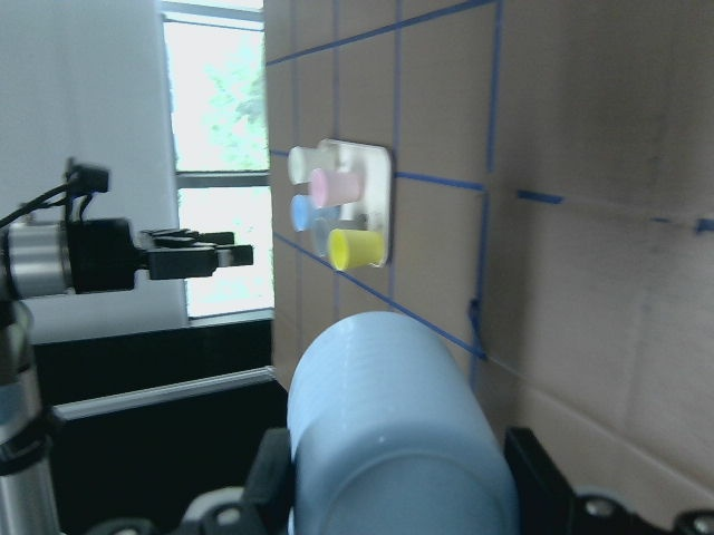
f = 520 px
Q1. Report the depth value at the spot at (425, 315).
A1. 34.0 inches

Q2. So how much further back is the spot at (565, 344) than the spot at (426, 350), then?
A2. 17.5 inches

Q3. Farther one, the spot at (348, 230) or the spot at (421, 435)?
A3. the spot at (348, 230)

